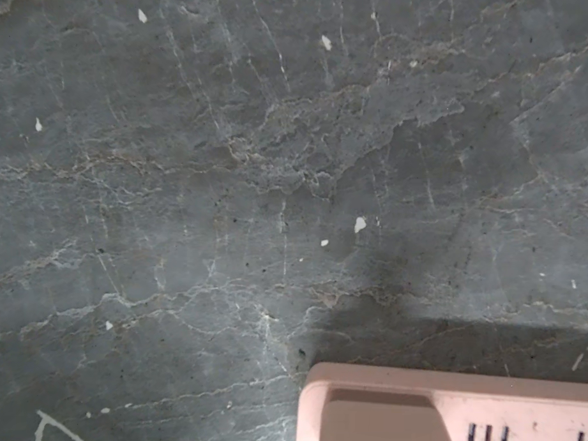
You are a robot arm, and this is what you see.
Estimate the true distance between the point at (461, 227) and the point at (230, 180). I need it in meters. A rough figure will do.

0.10

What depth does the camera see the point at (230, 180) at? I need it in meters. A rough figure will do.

0.18

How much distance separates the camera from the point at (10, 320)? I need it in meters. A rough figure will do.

0.20

